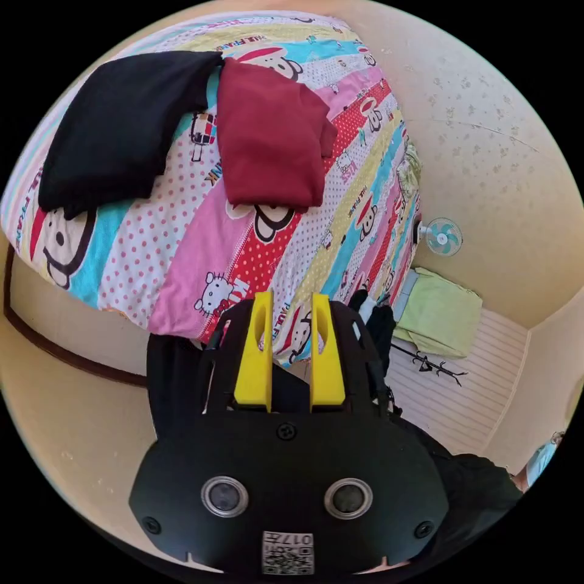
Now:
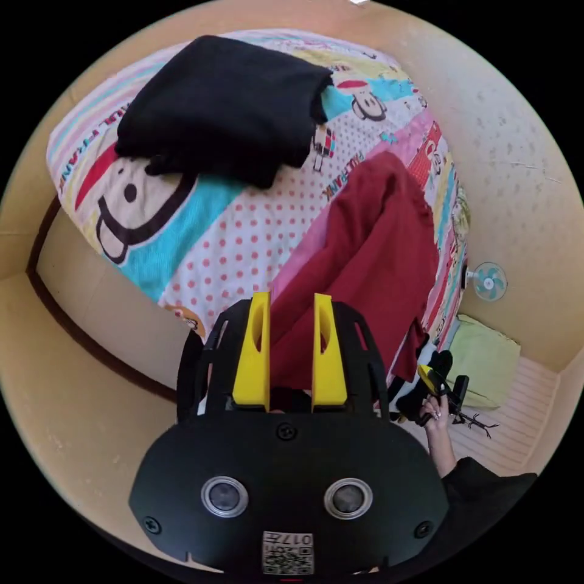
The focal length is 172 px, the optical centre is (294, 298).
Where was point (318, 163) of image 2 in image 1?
[197, 153]
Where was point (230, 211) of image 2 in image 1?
[123, 228]
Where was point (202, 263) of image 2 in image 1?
[114, 274]
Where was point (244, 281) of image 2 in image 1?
[146, 279]
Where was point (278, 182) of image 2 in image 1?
[156, 188]
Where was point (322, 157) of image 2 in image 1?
[202, 146]
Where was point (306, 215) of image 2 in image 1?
[188, 207]
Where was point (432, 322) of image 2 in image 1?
[375, 278]
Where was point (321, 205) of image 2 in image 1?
[204, 192]
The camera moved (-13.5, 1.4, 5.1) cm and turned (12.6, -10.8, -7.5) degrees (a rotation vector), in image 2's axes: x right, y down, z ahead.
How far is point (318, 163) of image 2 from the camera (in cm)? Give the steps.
Match in image 1: (197, 153)
Lens distortion: too large to triangulate
Depth ≈ 23.9 cm
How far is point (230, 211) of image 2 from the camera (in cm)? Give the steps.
Match in image 1: (123, 228)
Lens distortion: too large to triangulate
Depth ≈ 19.1 cm
